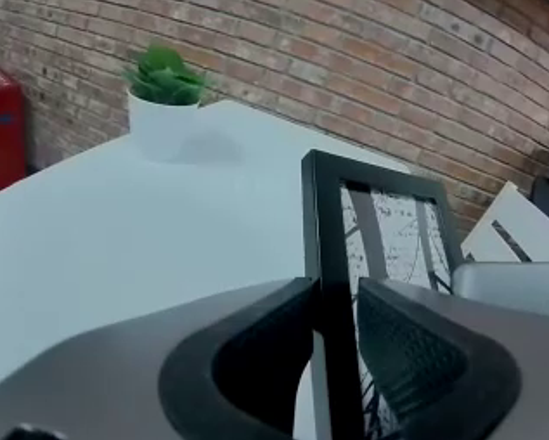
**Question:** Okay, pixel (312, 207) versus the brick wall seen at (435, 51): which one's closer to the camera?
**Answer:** pixel (312, 207)

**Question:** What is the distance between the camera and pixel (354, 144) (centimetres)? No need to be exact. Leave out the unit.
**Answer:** 73

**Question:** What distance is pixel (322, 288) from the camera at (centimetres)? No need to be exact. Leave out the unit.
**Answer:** 12

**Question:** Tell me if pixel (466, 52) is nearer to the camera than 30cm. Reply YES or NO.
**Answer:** NO

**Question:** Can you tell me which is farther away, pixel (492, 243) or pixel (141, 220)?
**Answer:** pixel (492, 243)

